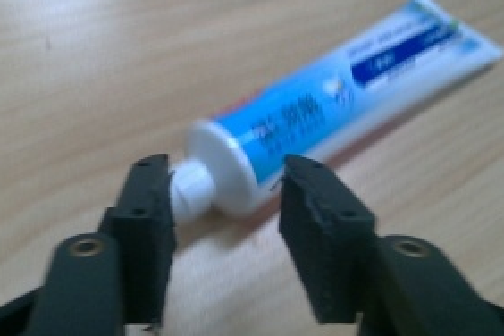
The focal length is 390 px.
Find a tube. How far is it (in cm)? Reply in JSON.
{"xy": [419, 50], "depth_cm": 18.2}
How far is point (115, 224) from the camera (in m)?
0.079
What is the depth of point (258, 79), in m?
0.195
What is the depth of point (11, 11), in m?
0.200
